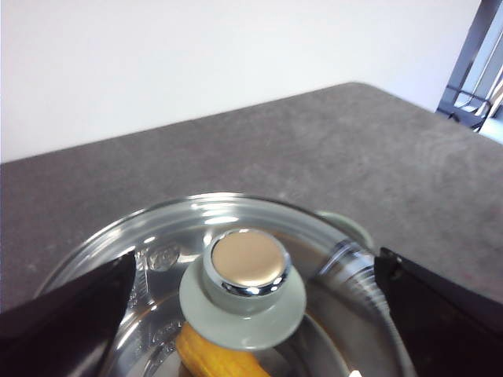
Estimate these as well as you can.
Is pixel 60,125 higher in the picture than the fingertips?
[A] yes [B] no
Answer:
A
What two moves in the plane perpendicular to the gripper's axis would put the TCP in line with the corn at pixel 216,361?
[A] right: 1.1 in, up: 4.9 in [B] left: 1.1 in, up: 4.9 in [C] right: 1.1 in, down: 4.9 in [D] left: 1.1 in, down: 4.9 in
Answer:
D
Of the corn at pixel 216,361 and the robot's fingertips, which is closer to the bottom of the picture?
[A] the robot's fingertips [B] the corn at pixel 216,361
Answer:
B
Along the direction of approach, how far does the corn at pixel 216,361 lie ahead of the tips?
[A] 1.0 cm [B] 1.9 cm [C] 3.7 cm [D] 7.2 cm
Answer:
D
